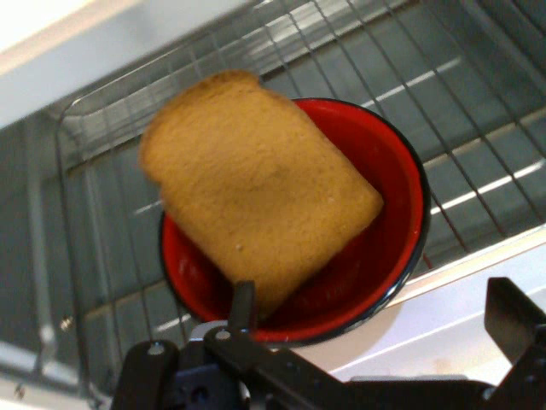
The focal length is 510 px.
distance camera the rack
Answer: Around 36.5 centimeters.
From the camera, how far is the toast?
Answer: Around 30.6 centimeters.
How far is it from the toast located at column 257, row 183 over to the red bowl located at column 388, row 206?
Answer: Around 8.0 centimeters.
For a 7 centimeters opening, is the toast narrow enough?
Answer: No.
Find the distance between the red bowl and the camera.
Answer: Around 30.8 centimeters.
